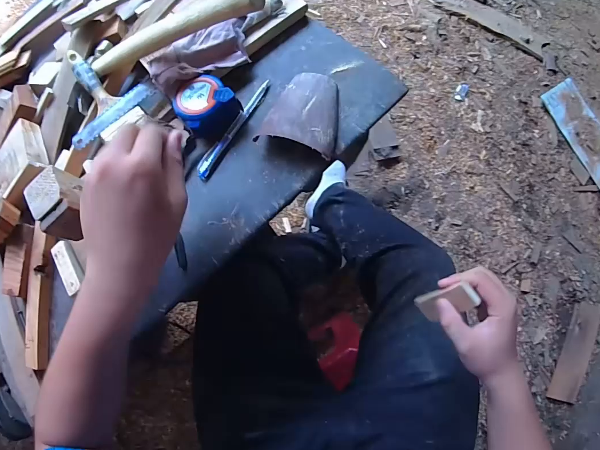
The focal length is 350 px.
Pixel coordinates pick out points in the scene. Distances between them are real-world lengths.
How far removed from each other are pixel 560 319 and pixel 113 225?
1.380m

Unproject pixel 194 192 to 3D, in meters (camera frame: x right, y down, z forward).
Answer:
(-0.111, -0.034, 0.360)

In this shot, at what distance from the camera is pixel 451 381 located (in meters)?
0.455

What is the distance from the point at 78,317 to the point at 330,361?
0.470 meters

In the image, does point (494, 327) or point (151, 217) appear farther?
point (494, 327)

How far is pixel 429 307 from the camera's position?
0.380 meters

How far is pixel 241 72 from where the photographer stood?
39.1cm

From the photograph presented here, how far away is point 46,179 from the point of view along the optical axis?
0.240 metres

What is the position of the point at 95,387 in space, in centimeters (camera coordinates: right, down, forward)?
(-16.6, 13.9, 23.3)

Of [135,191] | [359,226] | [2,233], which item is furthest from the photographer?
[359,226]

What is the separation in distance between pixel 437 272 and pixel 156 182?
46.8cm

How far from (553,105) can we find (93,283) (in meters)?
1.711

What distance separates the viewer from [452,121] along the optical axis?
47.66 inches

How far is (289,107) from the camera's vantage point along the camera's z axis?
0.346 metres

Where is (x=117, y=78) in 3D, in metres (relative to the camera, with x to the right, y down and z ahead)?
(-0.230, -0.184, 0.373)

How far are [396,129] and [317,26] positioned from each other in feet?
2.745

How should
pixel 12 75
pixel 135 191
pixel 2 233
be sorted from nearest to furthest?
1. pixel 135 191
2. pixel 2 233
3. pixel 12 75

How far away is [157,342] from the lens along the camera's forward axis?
961mm

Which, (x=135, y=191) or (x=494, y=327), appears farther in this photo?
(x=494, y=327)

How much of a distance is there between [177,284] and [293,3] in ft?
1.210

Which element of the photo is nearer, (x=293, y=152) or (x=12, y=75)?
(x=293, y=152)

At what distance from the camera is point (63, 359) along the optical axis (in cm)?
23.1

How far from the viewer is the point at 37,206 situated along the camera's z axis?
23.6 centimetres
